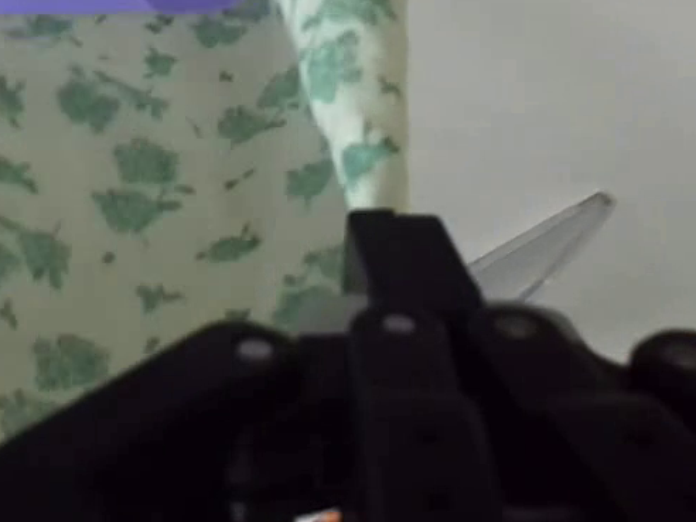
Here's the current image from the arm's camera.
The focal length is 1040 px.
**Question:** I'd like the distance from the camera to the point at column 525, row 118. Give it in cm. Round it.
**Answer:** 52 cm

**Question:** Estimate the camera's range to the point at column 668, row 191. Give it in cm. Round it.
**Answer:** 55 cm

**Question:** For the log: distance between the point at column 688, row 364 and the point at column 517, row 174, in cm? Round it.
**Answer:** 42 cm

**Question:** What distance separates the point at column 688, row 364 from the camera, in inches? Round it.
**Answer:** 5 in

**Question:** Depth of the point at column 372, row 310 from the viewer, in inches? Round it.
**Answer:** 5 in

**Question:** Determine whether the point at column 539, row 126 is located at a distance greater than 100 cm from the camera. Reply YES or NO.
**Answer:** NO

